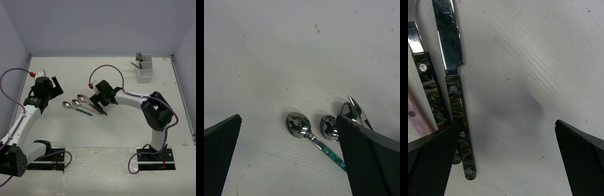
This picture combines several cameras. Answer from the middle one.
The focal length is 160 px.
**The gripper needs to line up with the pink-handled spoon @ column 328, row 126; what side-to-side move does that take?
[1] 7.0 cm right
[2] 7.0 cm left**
1

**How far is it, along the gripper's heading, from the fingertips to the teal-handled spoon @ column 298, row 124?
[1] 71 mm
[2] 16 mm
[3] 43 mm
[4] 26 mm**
1

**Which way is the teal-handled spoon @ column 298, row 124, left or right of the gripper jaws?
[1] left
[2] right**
2

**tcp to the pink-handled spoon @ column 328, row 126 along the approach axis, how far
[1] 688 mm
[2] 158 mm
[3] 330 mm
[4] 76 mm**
4

